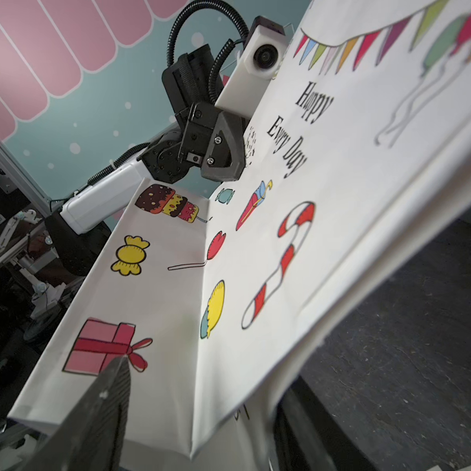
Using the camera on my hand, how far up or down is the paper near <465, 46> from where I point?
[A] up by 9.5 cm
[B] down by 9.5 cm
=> A
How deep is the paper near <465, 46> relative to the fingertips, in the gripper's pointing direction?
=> 0.6 cm
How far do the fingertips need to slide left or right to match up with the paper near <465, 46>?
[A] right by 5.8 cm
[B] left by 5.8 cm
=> A
